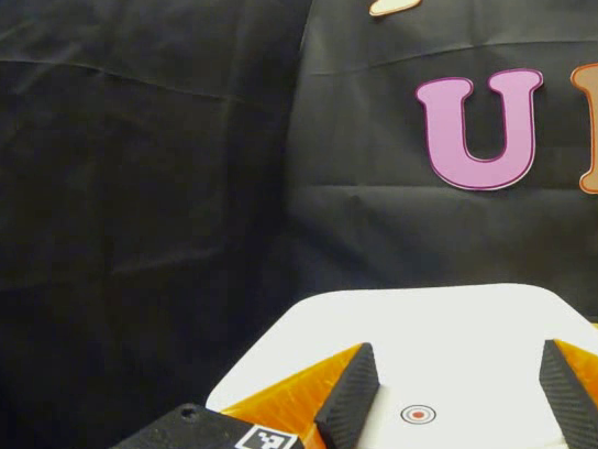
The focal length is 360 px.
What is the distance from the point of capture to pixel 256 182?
2.967ft

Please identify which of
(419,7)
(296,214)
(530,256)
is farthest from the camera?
(296,214)

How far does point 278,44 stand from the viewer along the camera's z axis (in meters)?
0.882

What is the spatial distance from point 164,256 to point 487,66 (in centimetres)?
83.1

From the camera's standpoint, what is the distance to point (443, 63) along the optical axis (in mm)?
685

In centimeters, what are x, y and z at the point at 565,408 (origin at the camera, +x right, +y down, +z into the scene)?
(8.4, 8.2, 8.3)

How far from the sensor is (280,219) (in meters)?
0.991

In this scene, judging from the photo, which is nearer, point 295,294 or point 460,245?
point 460,245

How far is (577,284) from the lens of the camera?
1.793 ft

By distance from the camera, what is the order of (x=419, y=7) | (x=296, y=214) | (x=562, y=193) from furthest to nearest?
1. (x=296, y=214)
2. (x=419, y=7)
3. (x=562, y=193)

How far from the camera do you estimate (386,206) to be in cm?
85.3

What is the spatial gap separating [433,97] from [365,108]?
0.201 metres

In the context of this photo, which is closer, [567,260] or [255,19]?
[567,260]

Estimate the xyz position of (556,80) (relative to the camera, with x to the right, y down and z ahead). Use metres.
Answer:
(0.490, -0.337, 0.498)

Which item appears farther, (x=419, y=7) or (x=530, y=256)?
(x=419, y=7)

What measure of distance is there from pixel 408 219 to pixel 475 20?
1.919ft

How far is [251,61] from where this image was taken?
81.6 cm

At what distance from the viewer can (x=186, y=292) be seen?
73.6 centimetres

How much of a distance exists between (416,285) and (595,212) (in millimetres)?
481

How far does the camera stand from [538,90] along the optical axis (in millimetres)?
533

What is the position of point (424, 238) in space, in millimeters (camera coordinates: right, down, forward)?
(299, 40, 793)

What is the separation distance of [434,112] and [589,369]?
75.8 cm

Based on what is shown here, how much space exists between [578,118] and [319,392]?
706 millimetres
